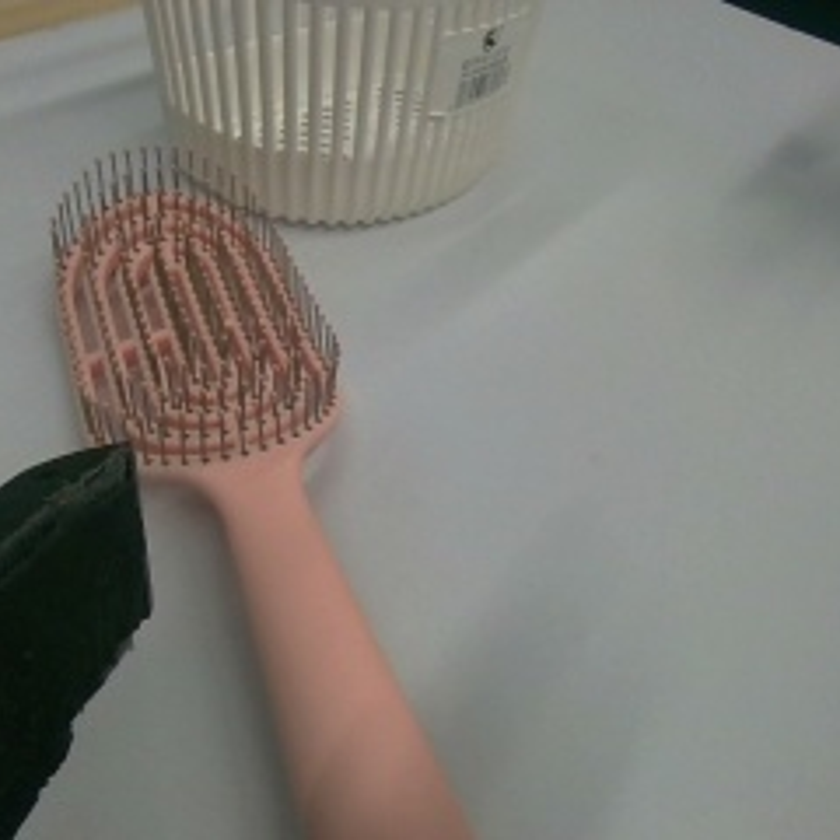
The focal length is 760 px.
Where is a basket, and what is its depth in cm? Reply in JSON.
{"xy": [341, 99], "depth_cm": 24.4}
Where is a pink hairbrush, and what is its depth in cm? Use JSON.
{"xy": [204, 351], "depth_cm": 22.1}
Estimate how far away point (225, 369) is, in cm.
21.6
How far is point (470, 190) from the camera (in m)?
0.322
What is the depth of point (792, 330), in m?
0.291
